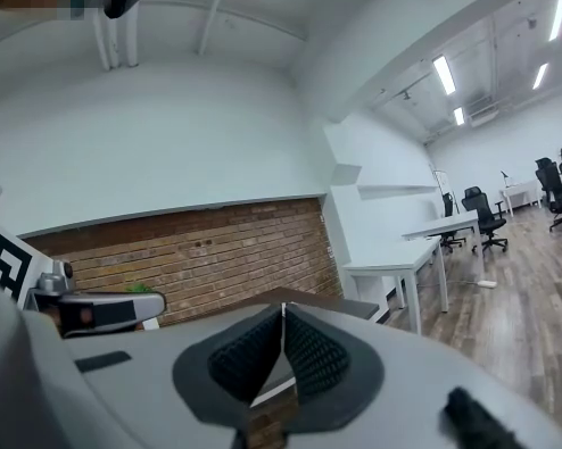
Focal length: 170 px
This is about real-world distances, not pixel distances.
what is distance between point (378, 158) and point (373, 181) Answer: About 0.60 m apart.
Which of point (373, 181) and point (256, 298) is at the front, depth-wise? Answer: Point (256, 298).
In this picture, how far from the camera is point (407, 173)? Answer: Maybe 2.93 m.
Measured from the camera, is point (378, 158) farther than point (242, 135)? Reply YES or NO. Answer: YES.
How far away from the viewer does point (241, 105) sit? Answer: Roughly 1.35 m from the viewpoint.
Point (145, 277) — depth? Answer: Point (145, 277) sits about 0.89 m away.
If I drew a straight line from point (145, 277) to point (256, 298), how long would it be? Answer: It comes to 0.74 m.
